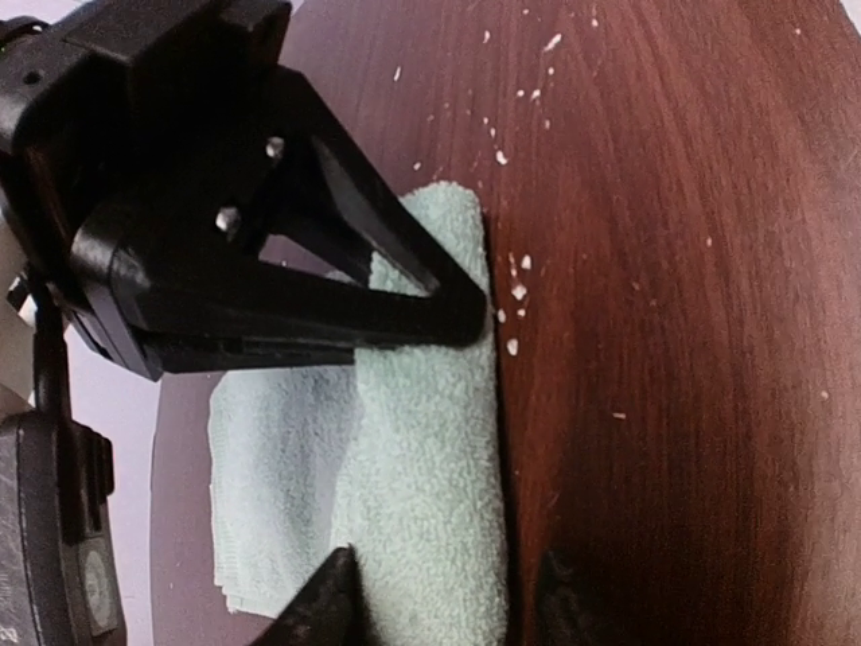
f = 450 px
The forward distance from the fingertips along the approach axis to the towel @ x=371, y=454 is 2.1 centimeters.
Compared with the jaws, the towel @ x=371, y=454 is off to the left.
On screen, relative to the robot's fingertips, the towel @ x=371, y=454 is higher.
